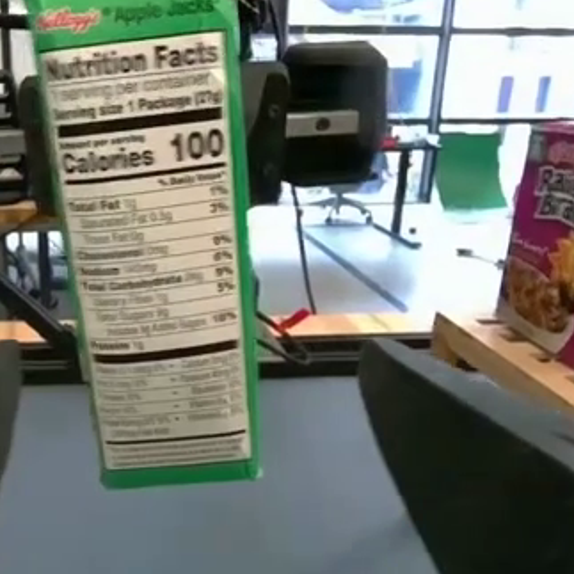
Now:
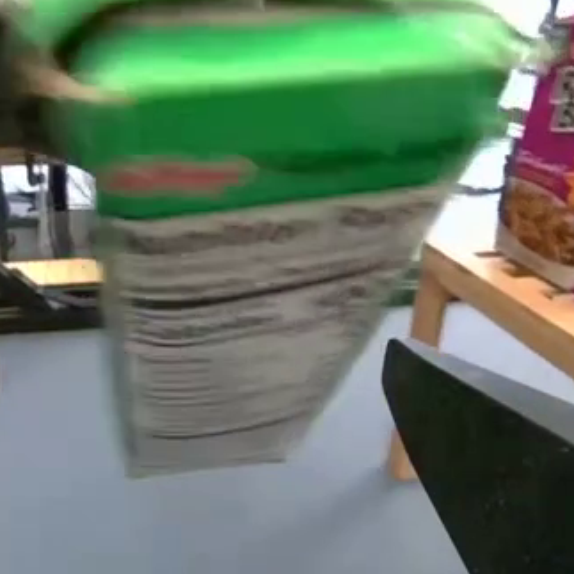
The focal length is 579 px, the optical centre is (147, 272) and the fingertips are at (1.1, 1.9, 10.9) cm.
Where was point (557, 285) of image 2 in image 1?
[546, 349]
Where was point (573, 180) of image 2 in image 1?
[554, 259]
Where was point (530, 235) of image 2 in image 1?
[523, 305]
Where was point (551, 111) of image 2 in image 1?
[536, 201]
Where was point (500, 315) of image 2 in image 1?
[494, 372]
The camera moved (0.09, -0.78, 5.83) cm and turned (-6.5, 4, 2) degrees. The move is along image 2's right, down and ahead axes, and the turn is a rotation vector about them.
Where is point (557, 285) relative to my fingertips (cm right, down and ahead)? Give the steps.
Match in image 1: (546, 349)
Lens distortion: small
Corrected for the turn = (546, 349) rotated by (6.5, -4, -2) degrees = (488, 268)
Disparity in x = 488 − 557 = -69 px
Pixels from centre = 488 − 147 = 341 px
Depth = (focal length × move right − pixels from centre × move ahead) / disparity = (579 × 0.09 − 341 × 5.83) / (-69) = (52.11 − 1988.03) / (-69) = -1935.92 / (-69) = 28.1 cm
Right of the camera ≈ 20.2 cm
Down from the camera ≈ 0.6 cm
From the fingertips = (right, down, depth) − fingertips = (20.2, 0.6, 28.1) − (1.1, 1.9, 10.9) = (19.1, -1.3, 17.2) cm
Between the fingers? no
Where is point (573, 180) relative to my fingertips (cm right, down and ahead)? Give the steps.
Match in image 1: (554, 259)
Lens distortion: small
Corrected for the turn = (554, 259) rotated by (6.5, -4, -2) degrees = (498, 182)
Disparity in x = 498 − 573 = -75 px
Pixels from centre = 498 − 147 = 351 px
Depth = (focal length × move right − pixels from centre × move ahead) / disparity = (579 × 0.09 − 351 × 5.83) / (-75) = (52.11 − 2046.33) / (-75) = -1994.22 / (-75) = 26.6 cm
Right of the camera ≈ 19.9 cm
Down from the camera ≈ -4.3 cm
From the fingertips = (right, down, depth) − fingertips = (19.9, -4.3, 26.6) − (1.1, 1.9, 10.9) = (18.8, -6.2, 15.7) cm
Between the fingers? no
